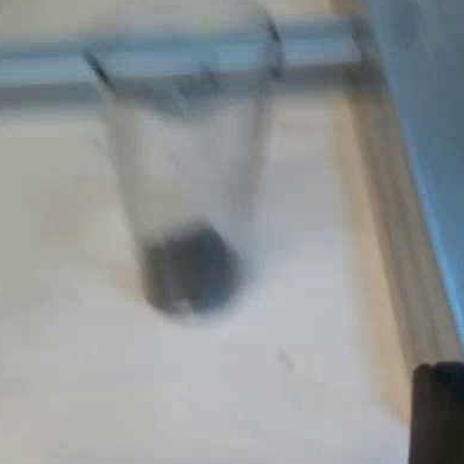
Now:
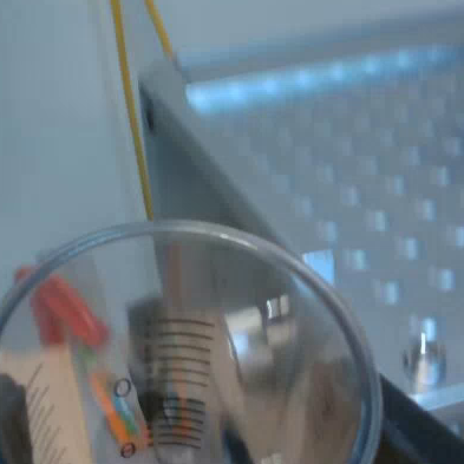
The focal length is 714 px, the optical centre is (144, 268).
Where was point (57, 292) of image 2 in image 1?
moved
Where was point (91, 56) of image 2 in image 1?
out of view
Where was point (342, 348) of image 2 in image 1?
moved
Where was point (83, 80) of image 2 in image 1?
out of view
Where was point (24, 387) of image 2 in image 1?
moved
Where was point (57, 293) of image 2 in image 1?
moved
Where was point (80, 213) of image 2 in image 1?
out of view
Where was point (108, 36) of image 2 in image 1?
out of view
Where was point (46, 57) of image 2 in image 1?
out of view
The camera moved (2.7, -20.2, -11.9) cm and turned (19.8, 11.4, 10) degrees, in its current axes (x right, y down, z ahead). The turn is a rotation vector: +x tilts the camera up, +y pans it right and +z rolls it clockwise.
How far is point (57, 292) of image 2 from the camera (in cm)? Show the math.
Same point in image 1: it moved, so can't triangulate
Estimated depth ≈ 11.4 cm
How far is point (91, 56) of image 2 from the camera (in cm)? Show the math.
Same point in image 1: out of view, so can't triangulate
Estimated depth ≈ 107.5 cm
